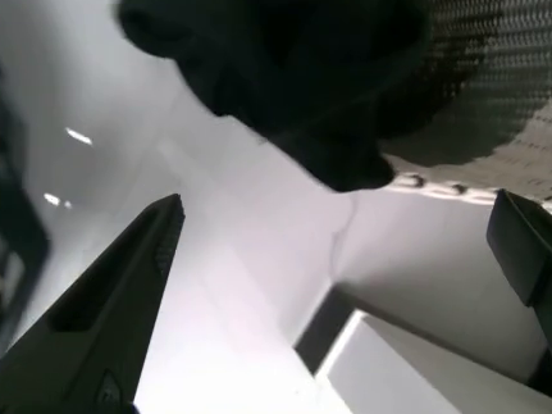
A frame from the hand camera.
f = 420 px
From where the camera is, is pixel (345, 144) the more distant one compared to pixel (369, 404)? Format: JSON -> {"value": false}
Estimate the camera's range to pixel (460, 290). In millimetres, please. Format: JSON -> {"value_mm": 939}
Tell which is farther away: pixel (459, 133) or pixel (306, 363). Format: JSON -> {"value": "pixel (306, 363)"}
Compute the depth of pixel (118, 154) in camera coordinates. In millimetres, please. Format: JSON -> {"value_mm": 614}
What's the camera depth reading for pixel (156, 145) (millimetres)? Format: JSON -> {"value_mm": 626}
